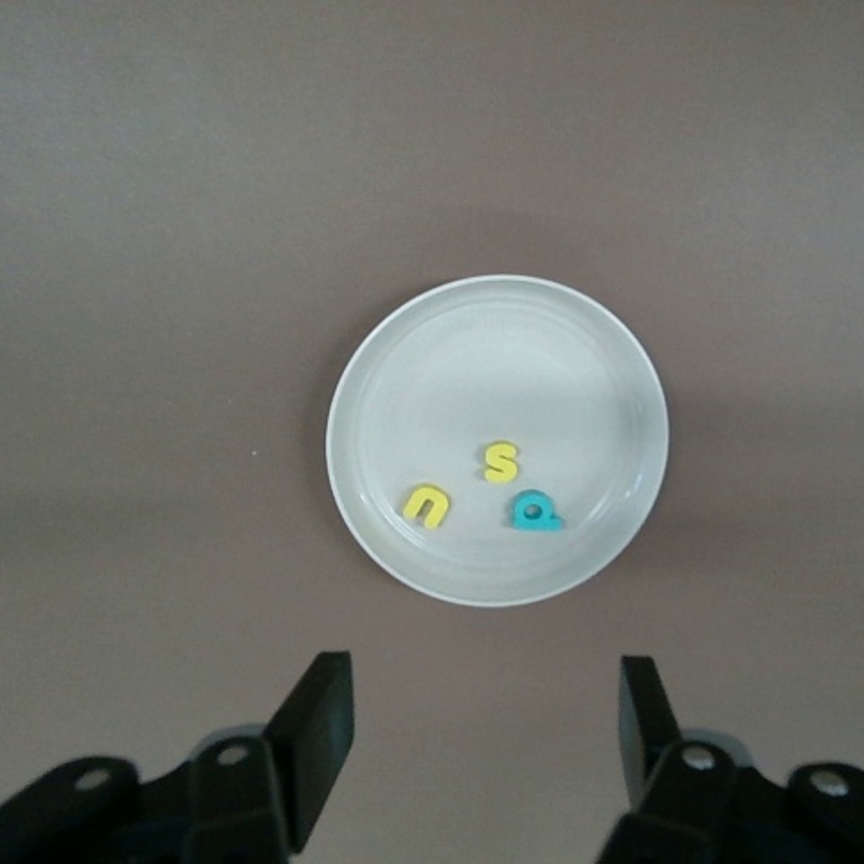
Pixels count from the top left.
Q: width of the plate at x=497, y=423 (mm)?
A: 197
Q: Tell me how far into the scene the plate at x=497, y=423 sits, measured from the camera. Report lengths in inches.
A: 16.5
